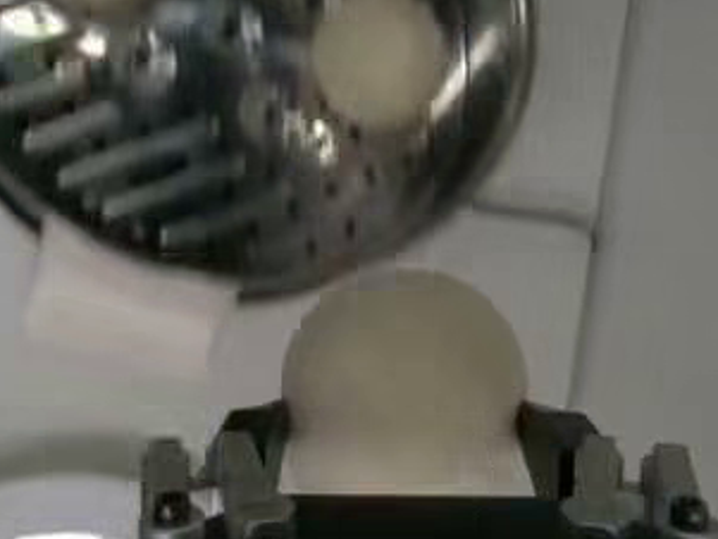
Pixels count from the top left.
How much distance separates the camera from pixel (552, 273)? About 62.8 centimetres from the camera.
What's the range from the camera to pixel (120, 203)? Around 38.6 centimetres.
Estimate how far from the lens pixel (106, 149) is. It's roughly 38.6 centimetres from the lens.
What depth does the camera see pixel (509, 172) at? Roughly 62.9 centimetres from the viewpoint.
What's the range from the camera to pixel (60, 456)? Roughly 49.6 centimetres.
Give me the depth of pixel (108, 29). It's about 39.3 centimetres away.
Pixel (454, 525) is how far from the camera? Estimated at 15.8 centimetres.
